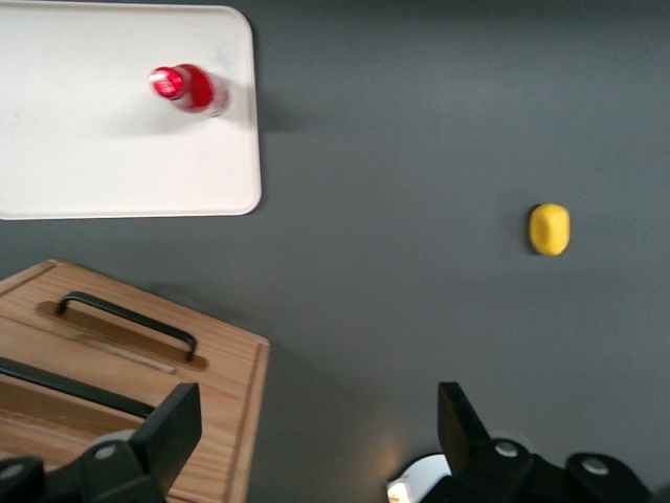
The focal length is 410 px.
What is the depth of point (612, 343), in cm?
72.4
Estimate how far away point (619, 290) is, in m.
0.69
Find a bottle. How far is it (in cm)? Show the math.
Location: (196, 91)
Endpoints: (180, 108), (198, 67)
Span in the image = √((198 - 180)² + (108 - 67)²) = 45 px
Physical span ≈ 4.6 cm
Distance from the camera = focal length · physical span / span in the image = 410 · 4.6 / 45 = 41.9 cm
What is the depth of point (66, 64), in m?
0.51
